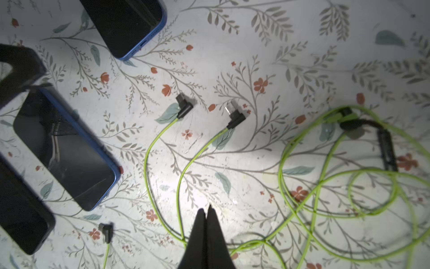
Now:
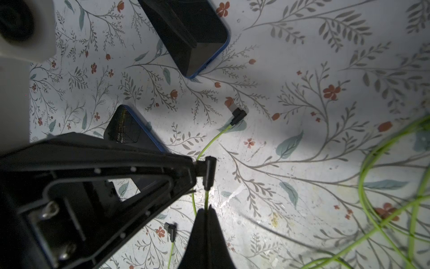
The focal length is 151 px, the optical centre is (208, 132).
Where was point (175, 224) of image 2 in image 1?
[111, 224]
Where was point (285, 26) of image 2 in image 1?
[221, 12]
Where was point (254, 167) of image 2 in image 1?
[191, 159]
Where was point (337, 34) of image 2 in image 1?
[267, 28]
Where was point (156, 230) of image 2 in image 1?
[90, 232]
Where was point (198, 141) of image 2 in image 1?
[134, 133]
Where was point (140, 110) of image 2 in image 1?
[63, 95]
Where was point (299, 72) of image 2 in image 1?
[233, 63]
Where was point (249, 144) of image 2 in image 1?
[187, 135]
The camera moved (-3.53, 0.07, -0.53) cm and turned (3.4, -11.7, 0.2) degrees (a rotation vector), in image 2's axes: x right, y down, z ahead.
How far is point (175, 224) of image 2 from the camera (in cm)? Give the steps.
In image 1: (111, 224)
Lens distortion: small, but non-square pixels can throw off triangulation
Estimated depth ≈ 20.7 cm
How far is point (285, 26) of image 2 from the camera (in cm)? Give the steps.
In image 1: (221, 12)
Lens distortion: small, but non-square pixels can throw off triangulation
Estimated depth ≈ 15.1 cm
